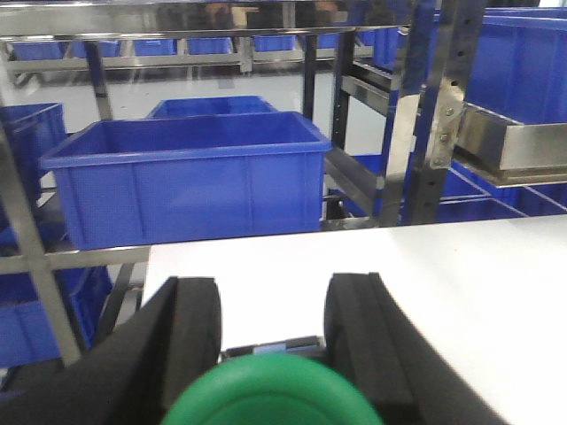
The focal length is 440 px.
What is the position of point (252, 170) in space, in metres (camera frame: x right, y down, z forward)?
(-0.031, -0.039, 0.728)

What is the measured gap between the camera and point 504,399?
18.00 inches

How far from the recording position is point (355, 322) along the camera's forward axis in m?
0.09

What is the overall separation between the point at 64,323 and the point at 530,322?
2.575 ft

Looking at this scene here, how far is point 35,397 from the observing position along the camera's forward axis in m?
0.07

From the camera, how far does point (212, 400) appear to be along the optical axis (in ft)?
0.23

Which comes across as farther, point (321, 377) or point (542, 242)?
point (542, 242)

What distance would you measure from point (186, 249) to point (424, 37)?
1.570ft

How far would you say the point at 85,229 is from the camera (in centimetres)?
73.3

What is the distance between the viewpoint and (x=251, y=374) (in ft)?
0.24

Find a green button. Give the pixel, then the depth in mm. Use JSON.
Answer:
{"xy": [270, 393], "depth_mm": 73}

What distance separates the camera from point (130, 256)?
756mm

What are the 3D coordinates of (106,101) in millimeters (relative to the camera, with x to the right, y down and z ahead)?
(-495, -279, 1319)

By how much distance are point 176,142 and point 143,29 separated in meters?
0.46

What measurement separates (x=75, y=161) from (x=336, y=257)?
0.42 m

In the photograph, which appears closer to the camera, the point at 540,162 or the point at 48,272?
the point at 540,162

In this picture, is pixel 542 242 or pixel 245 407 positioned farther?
pixel 542 242

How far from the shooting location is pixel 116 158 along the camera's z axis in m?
0.68
